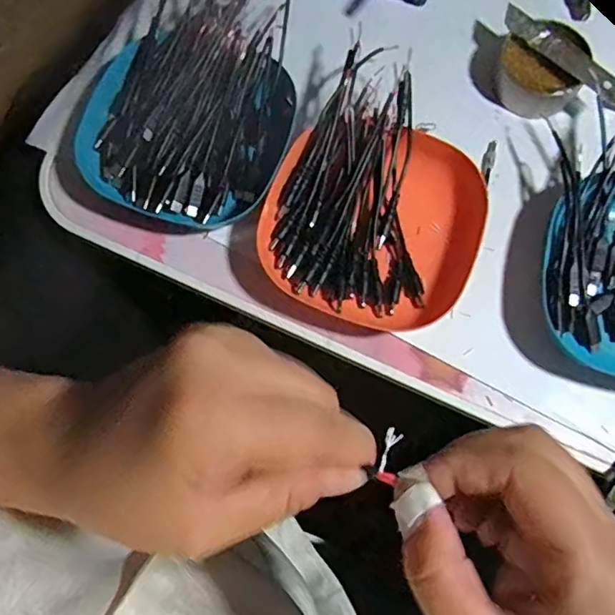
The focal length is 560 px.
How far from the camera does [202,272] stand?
15.34 inches

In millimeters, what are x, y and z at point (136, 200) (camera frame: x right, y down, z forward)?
(-117, -73, 381)

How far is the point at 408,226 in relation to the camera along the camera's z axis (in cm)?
38.5

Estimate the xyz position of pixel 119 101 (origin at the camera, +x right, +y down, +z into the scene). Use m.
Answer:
(-0.134, -0.146, 0.396)

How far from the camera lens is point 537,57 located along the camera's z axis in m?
0.398

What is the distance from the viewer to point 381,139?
0.375 meters

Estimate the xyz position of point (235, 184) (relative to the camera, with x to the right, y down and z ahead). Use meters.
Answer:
(-0.050, -0.086, 0.391)

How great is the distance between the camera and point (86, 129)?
0.387m

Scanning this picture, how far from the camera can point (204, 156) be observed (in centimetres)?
38.8

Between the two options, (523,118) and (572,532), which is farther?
(523,118)

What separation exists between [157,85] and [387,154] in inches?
6.58

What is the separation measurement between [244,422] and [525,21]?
1.233 ft

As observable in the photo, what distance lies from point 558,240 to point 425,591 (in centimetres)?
26.3

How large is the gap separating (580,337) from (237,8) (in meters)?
0.324

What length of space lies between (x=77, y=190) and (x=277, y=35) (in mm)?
177

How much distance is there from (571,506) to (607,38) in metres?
0.393

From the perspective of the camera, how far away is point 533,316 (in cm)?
37.5

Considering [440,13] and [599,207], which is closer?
[599,207]

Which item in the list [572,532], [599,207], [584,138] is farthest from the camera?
[584,138]

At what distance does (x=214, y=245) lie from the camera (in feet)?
1.277

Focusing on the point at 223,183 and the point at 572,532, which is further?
the point at 223,183

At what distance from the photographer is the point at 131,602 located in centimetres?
23.6

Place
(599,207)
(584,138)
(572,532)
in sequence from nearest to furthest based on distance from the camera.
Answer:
(572,532)
(599,207)
(584,138)
